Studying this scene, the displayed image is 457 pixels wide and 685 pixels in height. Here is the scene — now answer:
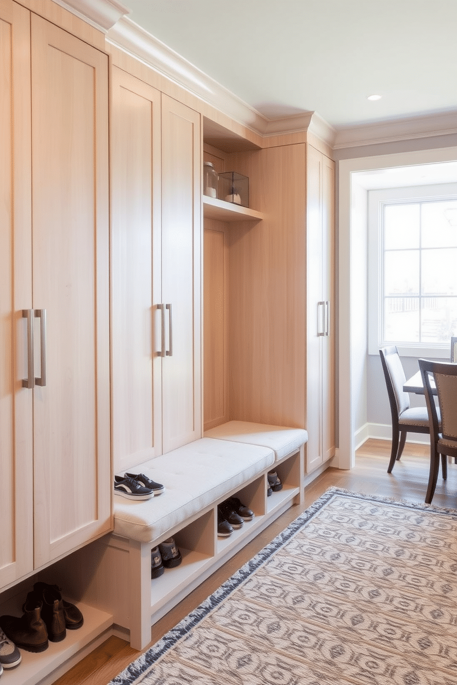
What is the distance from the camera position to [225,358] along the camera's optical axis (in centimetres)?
385

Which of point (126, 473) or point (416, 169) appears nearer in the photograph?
point (126, 473)

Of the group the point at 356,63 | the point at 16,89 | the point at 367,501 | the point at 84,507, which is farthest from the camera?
the point at 367,501

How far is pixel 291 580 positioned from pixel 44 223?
1879 millimetres

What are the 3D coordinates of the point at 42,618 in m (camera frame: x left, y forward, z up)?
(0.67, 1.94, -0.99)

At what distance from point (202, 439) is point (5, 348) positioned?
1698 millimetres

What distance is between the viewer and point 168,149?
9.03 ft

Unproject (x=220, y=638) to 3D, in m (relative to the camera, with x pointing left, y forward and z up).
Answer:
(0.03, 2.06, -1.12)

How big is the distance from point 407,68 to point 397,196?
7.21 feet

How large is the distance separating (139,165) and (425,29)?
4.81ft

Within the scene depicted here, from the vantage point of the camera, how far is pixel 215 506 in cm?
252

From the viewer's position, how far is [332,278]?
4.19 metres

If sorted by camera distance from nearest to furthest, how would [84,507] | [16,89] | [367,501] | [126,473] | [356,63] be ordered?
[16,89] < [84,507] < [126,473] < [356,63] < [367,501]

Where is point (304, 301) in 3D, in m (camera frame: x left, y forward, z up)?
(-0.51, 3.64, 0.27)

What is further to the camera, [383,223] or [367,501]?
[383,223]

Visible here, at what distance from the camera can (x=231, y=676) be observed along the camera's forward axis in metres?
1.86

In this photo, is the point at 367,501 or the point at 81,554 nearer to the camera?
the point at 81,554

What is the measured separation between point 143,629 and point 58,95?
1912 millimetres

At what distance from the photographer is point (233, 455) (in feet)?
9.38

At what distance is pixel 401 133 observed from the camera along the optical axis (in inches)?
153

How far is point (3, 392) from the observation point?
1.63 meters

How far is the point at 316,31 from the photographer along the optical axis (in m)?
2.51

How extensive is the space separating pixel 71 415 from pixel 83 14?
1.40 metres
